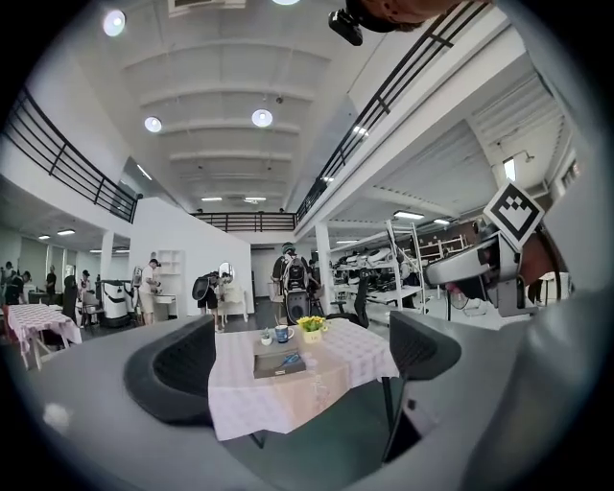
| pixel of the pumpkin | not found |
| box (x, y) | x=271, y=366 |
